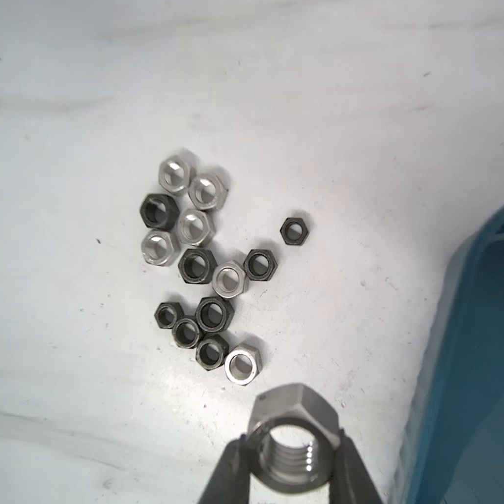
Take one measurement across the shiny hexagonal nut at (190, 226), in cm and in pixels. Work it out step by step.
Actual size ≈ 2.8 cm
Endpoints: (177, 223), (214, 232)
Size in pixels = sqrt((214 - 177)^2 + (232 - 223)^2) = 38 px
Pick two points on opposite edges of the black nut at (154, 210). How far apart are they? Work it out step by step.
Actual size ≈ 2.8 cm
Endpoints: (140, 208), (178, 214)
Size in pixels = sqrt((178 - 140)^2 + (214 - 208)^2) = 38 px
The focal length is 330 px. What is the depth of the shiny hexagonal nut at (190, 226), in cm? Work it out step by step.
Distance from the camera = focal length * actual size / size in pixels = 330 * 2.8 / 38 = 24.3 cm
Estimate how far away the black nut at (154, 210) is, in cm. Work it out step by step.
Distance from the camera = focal length * actual size / size in pixels = 330 * 2.8 / 38 = 24.3 cm
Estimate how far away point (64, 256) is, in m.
0.26
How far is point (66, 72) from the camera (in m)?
0.26
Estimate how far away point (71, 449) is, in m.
0.25
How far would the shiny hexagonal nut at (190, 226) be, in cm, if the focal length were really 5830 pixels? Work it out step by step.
Distance from the camera = focal length * actual size / size in pixels = 5830 * 2.8 / 38 = 429.6 cm
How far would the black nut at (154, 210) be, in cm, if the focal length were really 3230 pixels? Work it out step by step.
Distance from the camera = focal length * actual size / size in pixels = 3230 * 2.8 / 38 = 238.0 cm
